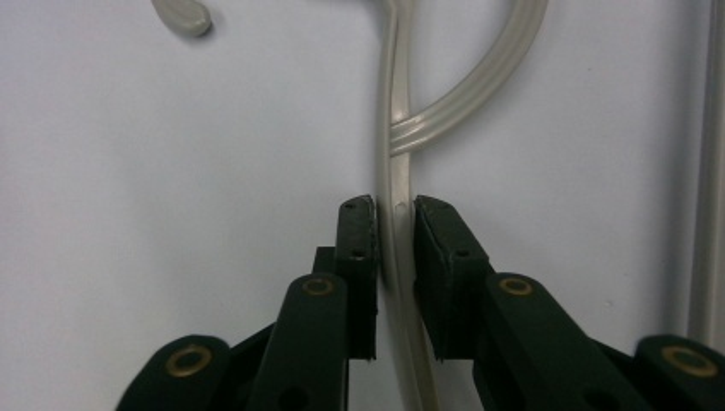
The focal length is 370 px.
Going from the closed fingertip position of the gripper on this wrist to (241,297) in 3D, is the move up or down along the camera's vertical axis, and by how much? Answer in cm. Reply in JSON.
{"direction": "down", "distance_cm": 2.0}

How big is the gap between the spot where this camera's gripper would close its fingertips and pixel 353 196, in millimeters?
22

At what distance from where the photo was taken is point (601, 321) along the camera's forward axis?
0.085m

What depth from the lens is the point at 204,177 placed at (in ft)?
0.387

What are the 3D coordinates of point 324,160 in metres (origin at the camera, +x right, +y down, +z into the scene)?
(-0.010, -0.012, 0.097)

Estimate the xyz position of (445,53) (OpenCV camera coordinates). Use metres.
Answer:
(0.022, -0.040, 0.099)

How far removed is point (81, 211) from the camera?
12.1cm

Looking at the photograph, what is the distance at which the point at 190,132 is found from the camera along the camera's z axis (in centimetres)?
12.3

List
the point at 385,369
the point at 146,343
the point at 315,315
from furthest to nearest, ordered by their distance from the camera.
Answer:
1. the point at 146,343
2. the point at 385,369
3. the point at 315,315

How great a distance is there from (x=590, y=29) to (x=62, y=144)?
0.167 metres

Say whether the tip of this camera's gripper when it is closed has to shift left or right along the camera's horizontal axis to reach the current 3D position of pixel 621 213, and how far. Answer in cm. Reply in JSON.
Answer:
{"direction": "right", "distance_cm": 5.3}

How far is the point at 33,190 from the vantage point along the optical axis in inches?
4.87

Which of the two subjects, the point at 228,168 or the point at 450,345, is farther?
the point at 228,168

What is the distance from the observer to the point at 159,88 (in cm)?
12.7

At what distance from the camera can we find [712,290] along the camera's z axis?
83mm

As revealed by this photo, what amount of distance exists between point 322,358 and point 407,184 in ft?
0.168

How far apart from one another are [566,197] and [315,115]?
0.262 feet

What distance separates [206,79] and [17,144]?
6.9 cm

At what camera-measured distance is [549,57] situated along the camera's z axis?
0.096 m

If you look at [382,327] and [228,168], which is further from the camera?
[228,168]

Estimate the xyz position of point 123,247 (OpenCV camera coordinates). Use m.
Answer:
(-0.075, 0.013, 0.116)

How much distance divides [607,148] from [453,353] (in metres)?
0.063

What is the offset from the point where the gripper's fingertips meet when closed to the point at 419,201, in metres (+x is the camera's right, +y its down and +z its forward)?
(0.005, -0.007, -0.024)

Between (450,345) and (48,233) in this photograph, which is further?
(48,233)

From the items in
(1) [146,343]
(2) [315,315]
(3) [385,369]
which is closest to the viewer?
(2) [315,315]

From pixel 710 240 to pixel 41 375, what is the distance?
18.5 centimetres

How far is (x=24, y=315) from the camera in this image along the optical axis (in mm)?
116
